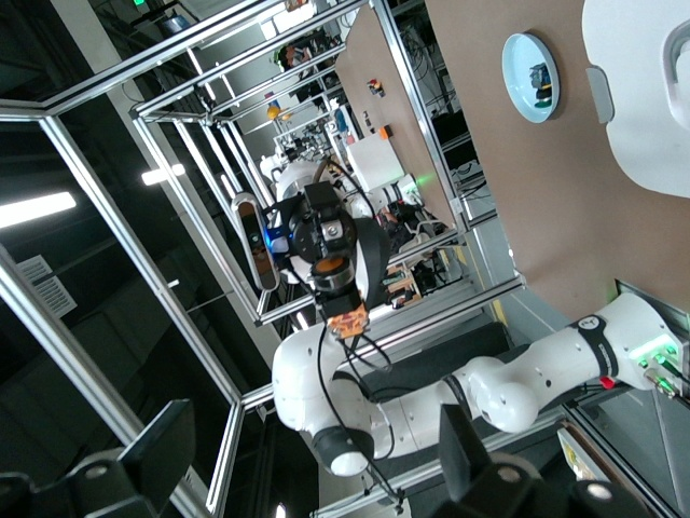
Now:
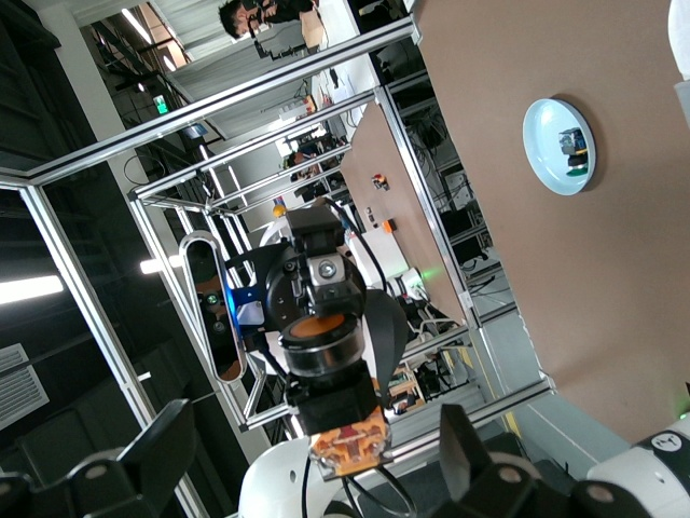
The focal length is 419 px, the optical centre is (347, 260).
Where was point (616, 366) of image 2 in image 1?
[570, 266]
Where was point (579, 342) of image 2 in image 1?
[544, 246]
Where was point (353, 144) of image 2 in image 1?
[347, 44]
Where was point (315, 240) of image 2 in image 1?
[324, 211]
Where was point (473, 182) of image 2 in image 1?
[461, 100]
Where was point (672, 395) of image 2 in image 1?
[605, 288]
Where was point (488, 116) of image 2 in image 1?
[474, 39]
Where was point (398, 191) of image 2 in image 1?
[393, 98]
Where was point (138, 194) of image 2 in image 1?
[139, 112]
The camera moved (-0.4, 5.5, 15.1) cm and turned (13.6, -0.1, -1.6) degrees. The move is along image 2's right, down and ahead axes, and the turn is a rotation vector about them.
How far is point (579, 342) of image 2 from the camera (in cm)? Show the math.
In image 1: (544, 246)
Lens distortion: small
Corrected for the turn = (544, 246) rotated by (-13.6, 0.1, 1.6) degrees = (548, 352)
Shift in x = 548 - 579 = -31 px
Pixels from centre = 548 - 347 = 201 px
Depth = (focal length · move right - pixels from centre · move ahead) / shift = (419 · (-0.4) - 201 · 15.1) / (-31) = (-167.6 - 3035.1) / (-31) = -3202.7 / (-31) = 103.3 cm
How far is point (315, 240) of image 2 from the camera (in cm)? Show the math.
In image 1: (324, 211)
Lens distortion: small
Corrected for the turn = (324, 211) rotated by (-13.6, 0.1, 1.6) degrees = (325, 310)
Shift in y = 310 - 240 = 70 px
Pixels from centre = 310 - 260 = 50 px
Depth = (focal length · move down - pixels from centre · move ahead) / shift = (419 · 5.5 - 50 · 15.1) / 70 = (2304.5 - 755) / 70 = 1549.5 / 70 = 22.1 cm
